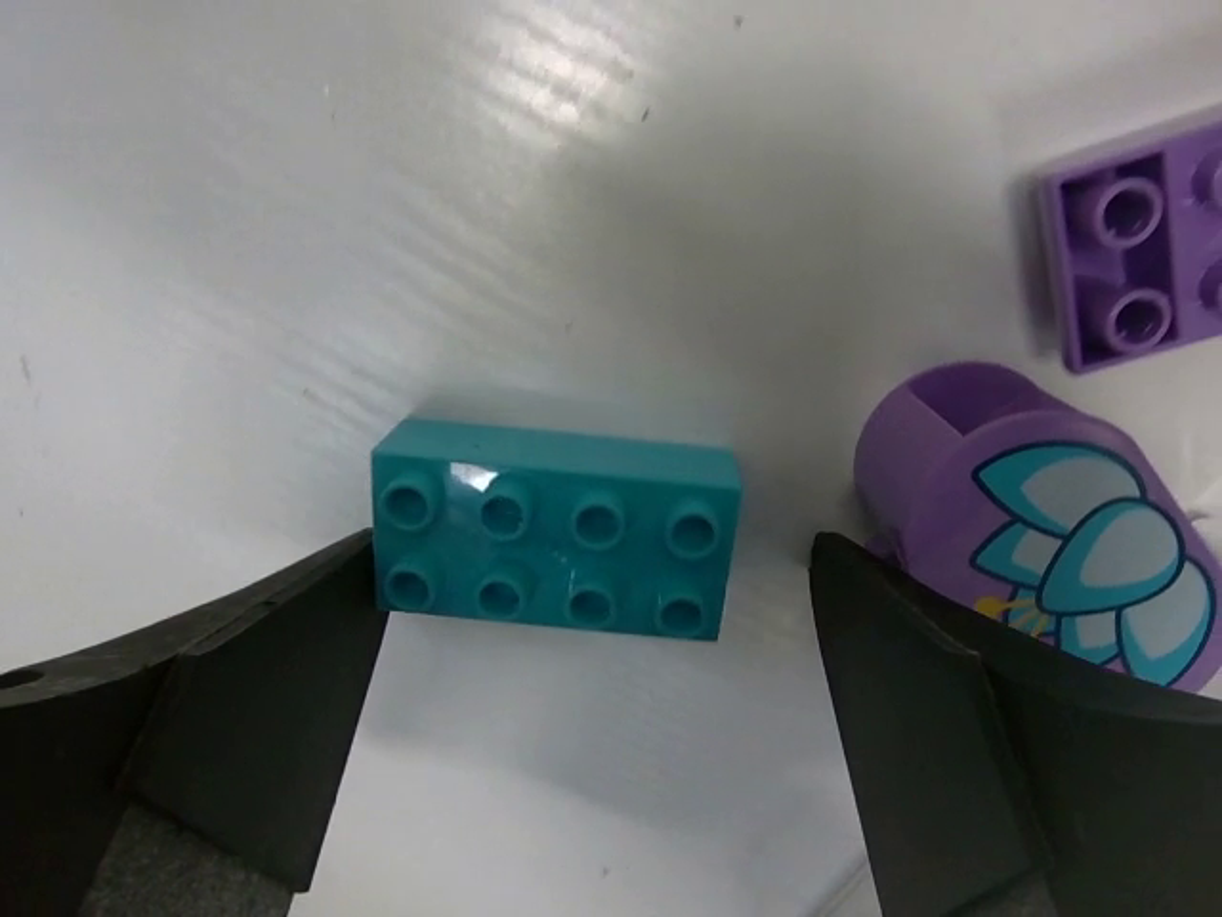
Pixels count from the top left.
<question>If a hook dragged the purple brick at [1146, 268] horizontally until it reached the nearer side edge of the picture, would it move right or left?</question>
<answer>right</answer>
<question>If a text caption were centered exactly between the purple brick at [1146, 268] and the teal eight-stud lego at [554, 526], on which side of the caption would the teal eight-stud lego at [554, 526] be: left or right?</question>
<answer>left</answer>
